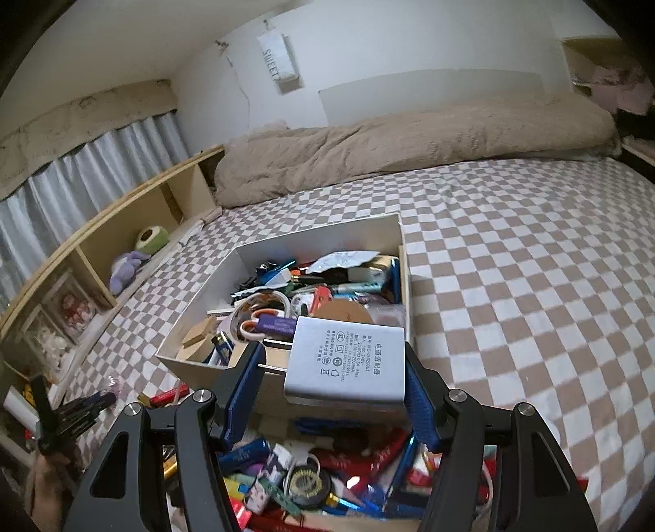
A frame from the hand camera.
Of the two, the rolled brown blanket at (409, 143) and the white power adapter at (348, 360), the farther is the rolled brown blanket.
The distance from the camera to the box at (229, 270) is 435 mm.
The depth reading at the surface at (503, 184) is 559 mm.
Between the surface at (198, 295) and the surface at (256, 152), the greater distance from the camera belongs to the surface at (256, 152).
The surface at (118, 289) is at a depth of 667 mm.
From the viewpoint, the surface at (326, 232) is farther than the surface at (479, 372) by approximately 164 mm.
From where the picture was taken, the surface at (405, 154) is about 803 mm away.
